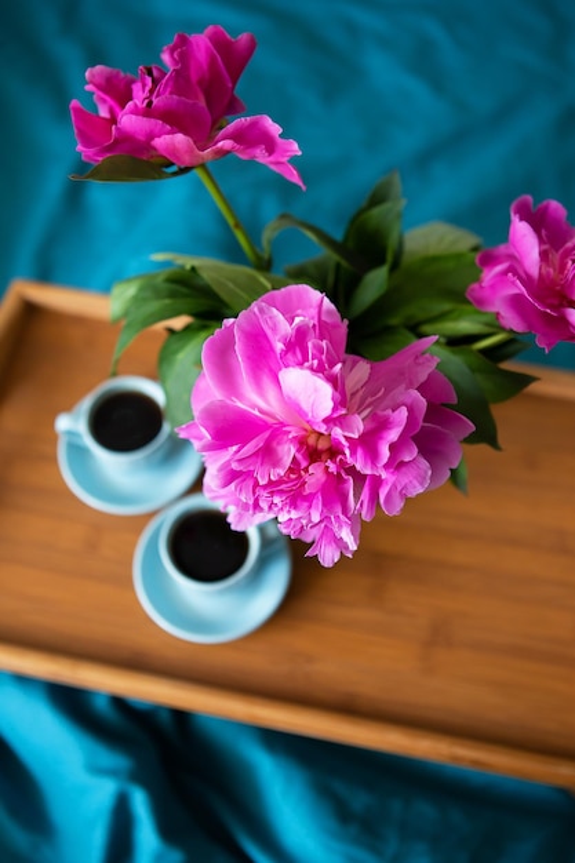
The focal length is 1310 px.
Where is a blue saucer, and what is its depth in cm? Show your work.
Pixel: (214, 612)
Edges: (135, 590), (284, 594)
Span in the image = sqrt((284 - 135)^2 + (594 - 590)^2) = 149 px
Real span: about 10.7 cm
Depth = focal length * real span / span in the image = 1310 * 10.7 / 149 = 94.1 cm
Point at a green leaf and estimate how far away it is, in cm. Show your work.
Pixel: (229, 279)
Edges: (153, 255), (287, 283)
Span in the image = sqrt((287 - 153)^2 + (283 - 255)^2) = 137 px
Real span: about 8.5 cm
Depth = focal length * real span / span in the image = 1310 * 8.5 / 137 = 81.3 cm
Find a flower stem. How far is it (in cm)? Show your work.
Pixel: (232, 219)
Edges: (199, 166), (264, 269)
Span in the image = sqrt((264 - 199)^2 + (269 - 166)^2) = 122 px
Real span: about 7.5 cm
Depth = focal length * real span / span in the image = 1310 * 7.5 / 122 = 80.5 cm
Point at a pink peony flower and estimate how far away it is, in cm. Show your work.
Pixel: (316, 422)
Edges: (200, 375), (448, 474)
Span in the image = sqrt((448 - 200)^2 + (474 - 375)^2) = 267 px
Real span: about 13.5 cm
Depth = focal length * real span / span in the image = 1310 * 13.5 / 267 = 66.2 cm
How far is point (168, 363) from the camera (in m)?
0.86
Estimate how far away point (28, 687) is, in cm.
103.5
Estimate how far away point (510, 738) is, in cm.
91.2
